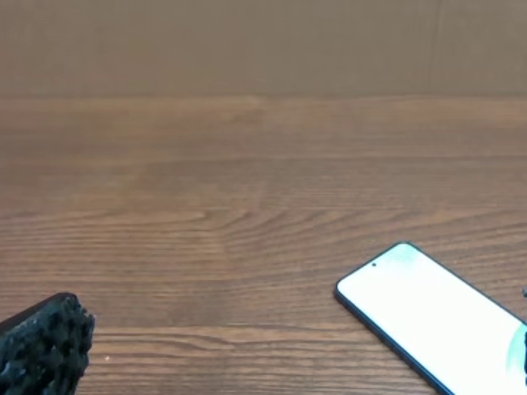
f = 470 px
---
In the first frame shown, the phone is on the right.
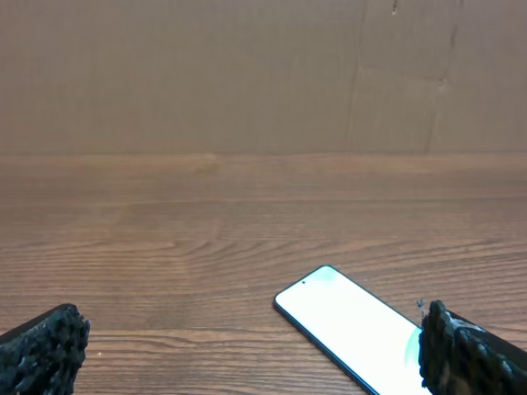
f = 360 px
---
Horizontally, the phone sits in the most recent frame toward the right.
